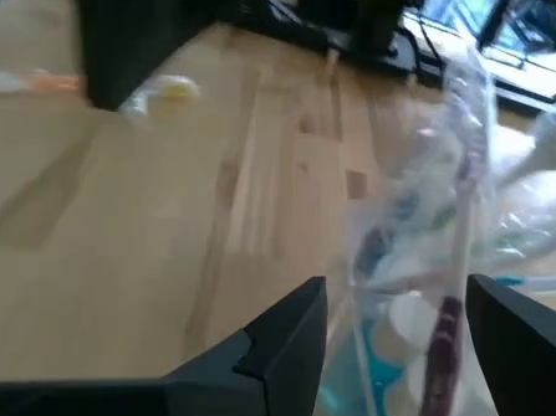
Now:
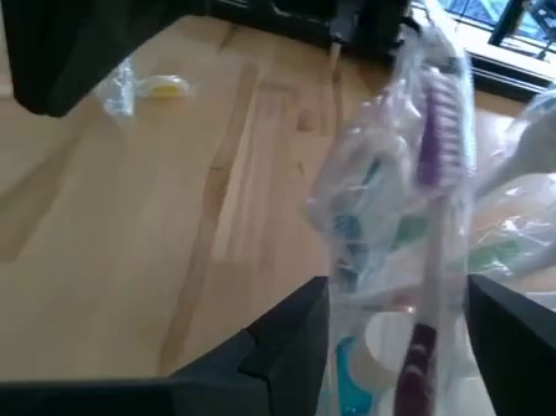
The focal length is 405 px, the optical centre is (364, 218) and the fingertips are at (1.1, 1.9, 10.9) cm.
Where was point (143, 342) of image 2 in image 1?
[168, 328]
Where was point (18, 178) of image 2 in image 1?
[39, 171]
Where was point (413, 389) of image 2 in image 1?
[448, 354]
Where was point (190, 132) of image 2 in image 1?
[200, 131]
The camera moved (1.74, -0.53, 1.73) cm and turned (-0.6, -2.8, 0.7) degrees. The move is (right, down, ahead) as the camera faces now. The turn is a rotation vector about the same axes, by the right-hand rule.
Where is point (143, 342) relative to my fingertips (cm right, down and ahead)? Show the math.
Same point in image 1: (168, 328)
Lens distortion: small
Corrected for the turn = (168, 328) rotated by (0.6, 2.8, -0.7) degrees = (194, 323)
Shift in x = 194 - 143 = 51 px
Pixels from centre = 194 - 364 = -170 px
Depth = (focal length * move right - pixels from centre * move ahead) / shift = (405 * 1.74 - (-170) * 1.73) / 51 = (704.7 - (-294.1)) / 51 = 998.8 / 51 = 19.6 cm
Right of the camera = (x - centre x) * depth / focal length = (143 - 364) * 19.6 / 405 = -10.7 cm
Down from the camera = (y - centre y) * depth / focal length = (342 - 218) * 19.6 / 405 = 6.0 cm
Offset = (right, down, depth) - fingertips = (-10.7, 6.0, 19.6) - (1.1, 1.9, 10.9) = (-11.8, 4.1, 8.7) cm
Between the fingers? no
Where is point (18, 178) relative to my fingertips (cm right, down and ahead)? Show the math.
Same point in image 1: (39, 171)
Lens distortion: small
Corrected for the turn = (39, 171) rotated by (0.6, 2.8, -0.7) degrees = (69, 172)
Shift in x = 69 - 18 = 51 px
Pixels from centre = 69 - 364 = -295 px
Depth = (focal length * move right - pixels from centre * move ahead) / shift = (405 * 1.74 - (-295) * 1.73) / 51 = (704.7 - (-510.35)) / 51 = 1215.05 / 51 = 23.8 cm
Right of the camera: about -20.7 cm
Down from the camera: about -2.4 cm
Offset = (right, down, depth) - fingertips = (-20.7, -2.4, 23.8) - (1.1, 1.9, 10.9) = (-21.8, -4.3, 12.9) cm
Between the fingers? no
